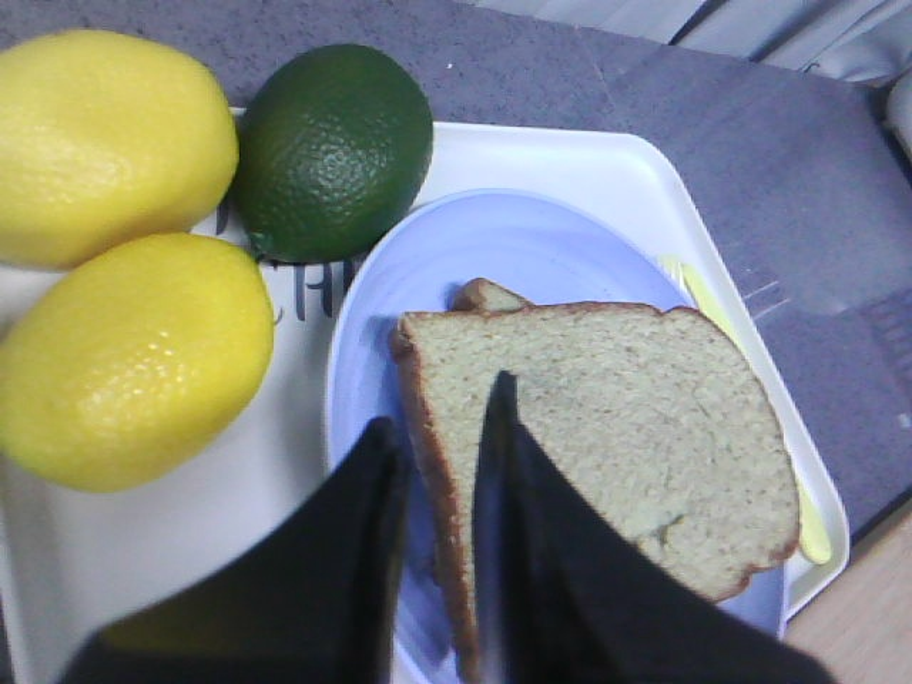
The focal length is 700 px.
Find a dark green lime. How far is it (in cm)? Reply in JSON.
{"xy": [331, 148], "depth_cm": 22.6}
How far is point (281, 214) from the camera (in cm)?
22.7
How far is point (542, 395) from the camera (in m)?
0.24
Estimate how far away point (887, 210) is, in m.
0.69
